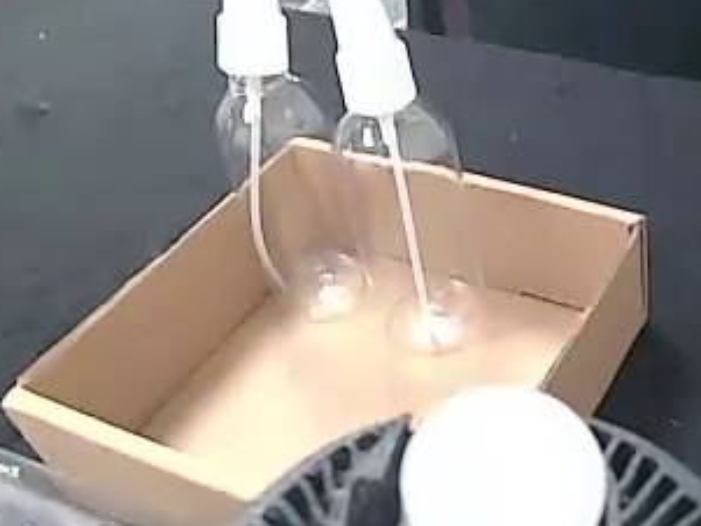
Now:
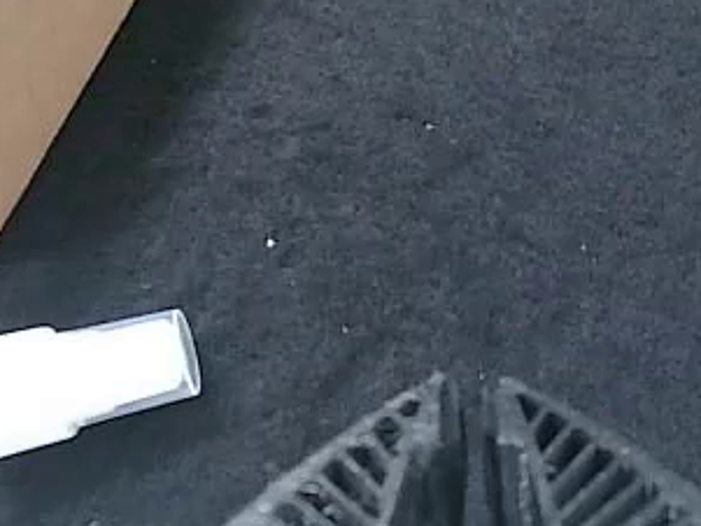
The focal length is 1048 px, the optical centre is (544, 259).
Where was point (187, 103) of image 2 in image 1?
hidden
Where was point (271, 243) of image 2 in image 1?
out of view
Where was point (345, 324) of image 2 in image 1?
out of view
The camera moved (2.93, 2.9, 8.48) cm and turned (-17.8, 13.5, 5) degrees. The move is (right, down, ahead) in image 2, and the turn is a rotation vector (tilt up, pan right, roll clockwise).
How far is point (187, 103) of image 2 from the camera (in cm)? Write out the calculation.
Same point in image 1: hidden, so can't triangulate
Depth by eye: about 25.3 cm
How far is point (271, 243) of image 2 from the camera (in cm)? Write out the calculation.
Same point in image 1: out of view, so can't triangulate
Depth by eye: about 23.5 cm
